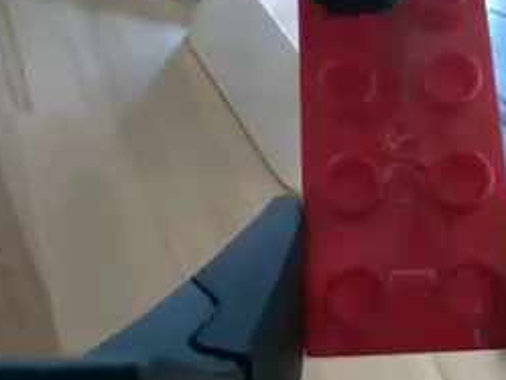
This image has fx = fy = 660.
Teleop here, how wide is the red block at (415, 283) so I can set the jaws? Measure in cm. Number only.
3.0
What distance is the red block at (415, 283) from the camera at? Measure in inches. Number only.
3.6
